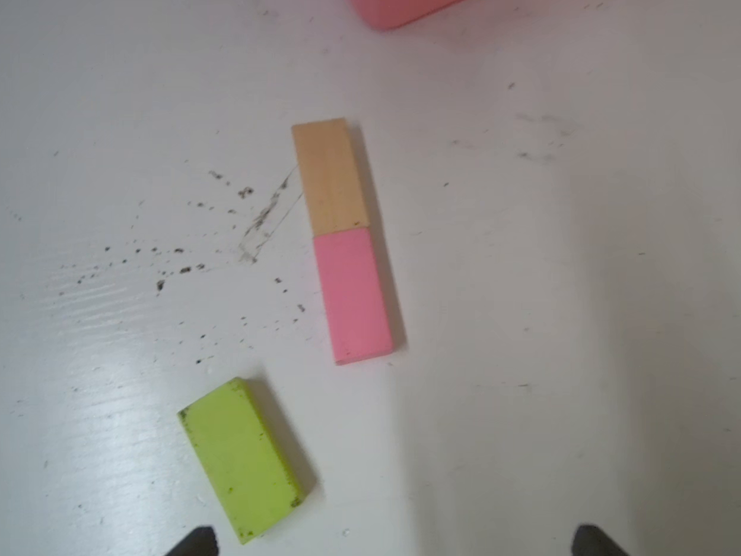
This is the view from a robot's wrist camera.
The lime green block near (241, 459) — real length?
I make the lime green block near (241, 459) about 62 mm.
